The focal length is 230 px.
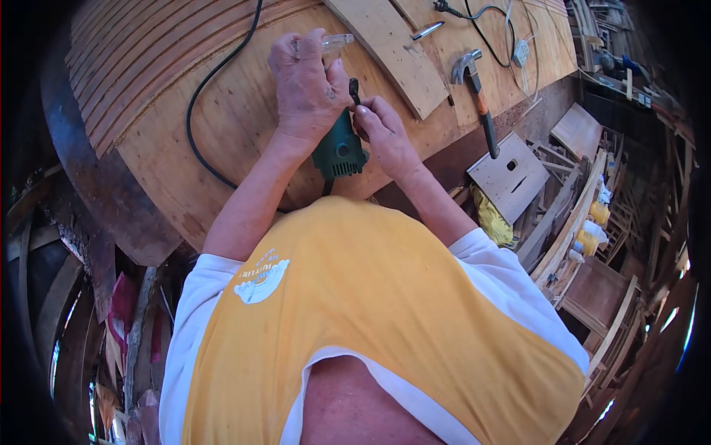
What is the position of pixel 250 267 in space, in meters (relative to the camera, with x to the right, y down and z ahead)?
(-0.121, 0.050, 0.238)

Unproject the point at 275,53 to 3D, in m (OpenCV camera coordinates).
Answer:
(-0.098, -0.204, 0.205)

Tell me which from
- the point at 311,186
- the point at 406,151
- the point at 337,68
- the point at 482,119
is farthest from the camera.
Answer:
the point at 482,119

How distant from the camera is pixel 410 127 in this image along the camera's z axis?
438 millimetres

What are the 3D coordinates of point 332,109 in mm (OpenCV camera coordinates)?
(-29, -137, 249)

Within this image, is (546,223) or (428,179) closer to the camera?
(428,179)

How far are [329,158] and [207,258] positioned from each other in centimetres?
22.9

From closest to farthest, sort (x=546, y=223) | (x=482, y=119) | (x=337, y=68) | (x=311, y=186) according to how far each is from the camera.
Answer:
1. (x=337, y=68)
2. (x=311, y=186)
3. (x=482, y=119)
4. (x=546, y=223)

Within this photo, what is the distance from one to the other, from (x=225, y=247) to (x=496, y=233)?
1.718 m

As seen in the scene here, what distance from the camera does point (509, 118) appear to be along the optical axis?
1.651 m

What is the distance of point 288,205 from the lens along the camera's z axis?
1.321ft

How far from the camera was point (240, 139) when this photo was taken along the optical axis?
31.3cm

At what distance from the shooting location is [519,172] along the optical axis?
1.621 metres

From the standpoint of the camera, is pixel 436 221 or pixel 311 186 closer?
pixel 436 221

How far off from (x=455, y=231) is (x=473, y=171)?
1600 mm

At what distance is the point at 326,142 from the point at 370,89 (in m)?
0.149

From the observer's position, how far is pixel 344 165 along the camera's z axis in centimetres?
34.3

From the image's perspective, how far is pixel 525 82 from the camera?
1.724 ft

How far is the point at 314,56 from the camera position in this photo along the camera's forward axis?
20.4 cm

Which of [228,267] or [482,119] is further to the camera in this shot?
[482,119]

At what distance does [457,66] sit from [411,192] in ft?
1.150

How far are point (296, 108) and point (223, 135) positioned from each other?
15.1cm

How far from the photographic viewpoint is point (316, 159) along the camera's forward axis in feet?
1.140
